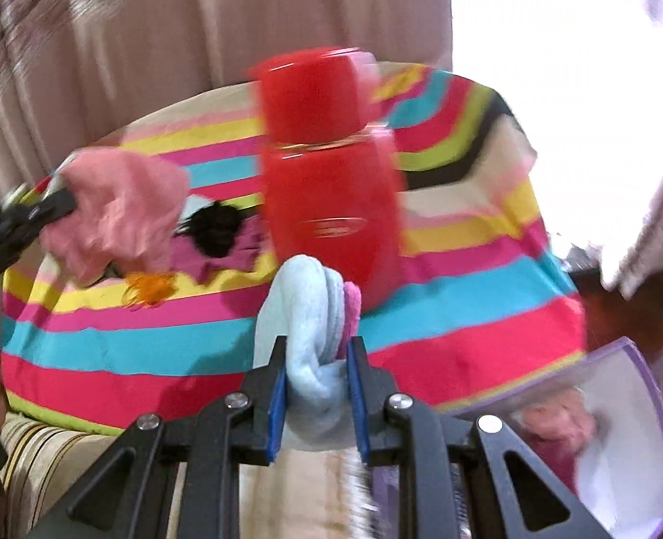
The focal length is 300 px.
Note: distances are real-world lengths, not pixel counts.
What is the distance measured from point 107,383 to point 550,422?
1.552 ft

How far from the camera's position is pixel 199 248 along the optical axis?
0.367 meters

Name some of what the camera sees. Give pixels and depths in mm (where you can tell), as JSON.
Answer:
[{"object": "magenta cloth", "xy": [229, 255], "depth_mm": 357}, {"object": "purple-rimmed bin", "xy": [645, 449]}, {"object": "blue cloth", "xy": [302, 318], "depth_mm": 108}]

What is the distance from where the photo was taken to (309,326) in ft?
0.352

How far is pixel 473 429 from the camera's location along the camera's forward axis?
0.205 feet

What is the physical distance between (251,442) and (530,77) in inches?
33.95

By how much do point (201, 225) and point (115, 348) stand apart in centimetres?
20.0

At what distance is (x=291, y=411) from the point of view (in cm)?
9.9

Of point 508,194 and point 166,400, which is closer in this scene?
point 166,400

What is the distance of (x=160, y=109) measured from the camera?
509mm

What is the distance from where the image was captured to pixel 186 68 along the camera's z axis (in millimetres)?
468

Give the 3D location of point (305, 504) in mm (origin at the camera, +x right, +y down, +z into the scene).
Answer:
(-14, 137, 133)

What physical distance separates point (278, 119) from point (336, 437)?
0.187 meters

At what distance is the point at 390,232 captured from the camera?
23.2cm

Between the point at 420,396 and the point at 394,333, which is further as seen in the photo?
the point at 394,333

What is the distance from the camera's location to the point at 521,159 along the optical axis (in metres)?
0.298

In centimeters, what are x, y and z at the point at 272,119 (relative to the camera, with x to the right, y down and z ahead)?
(-4.0, -10.2, 18.2)

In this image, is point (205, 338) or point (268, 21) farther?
point (268, 21)
